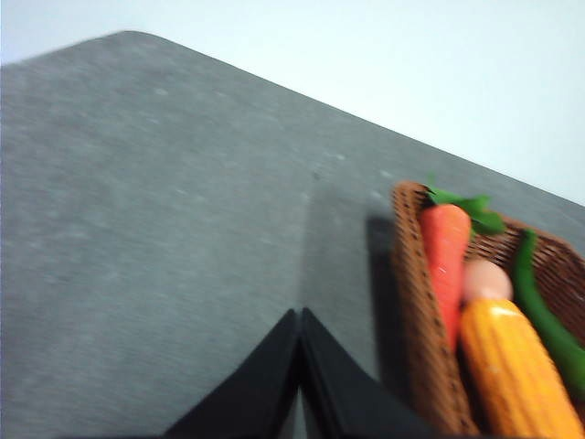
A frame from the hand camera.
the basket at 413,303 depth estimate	26.1 centimetres
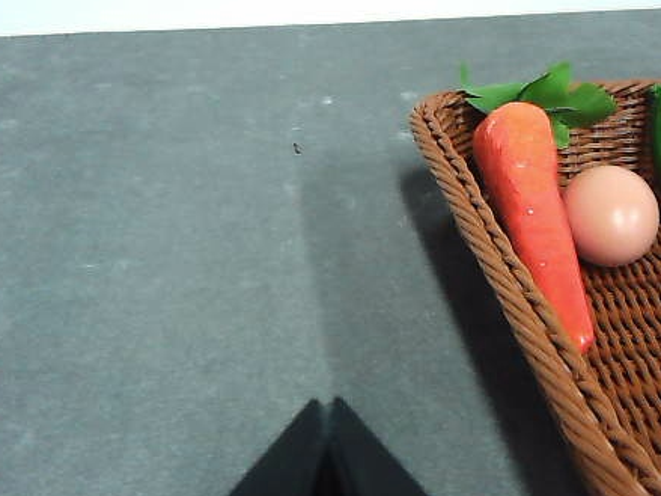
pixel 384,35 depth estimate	68.4 centimetres
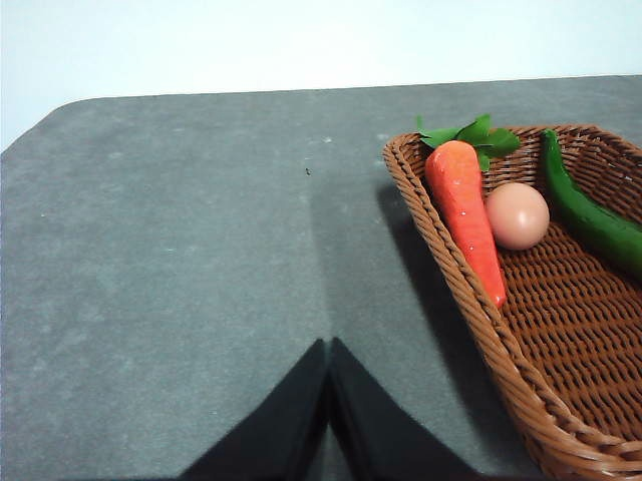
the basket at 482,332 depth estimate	20.3 centimetres
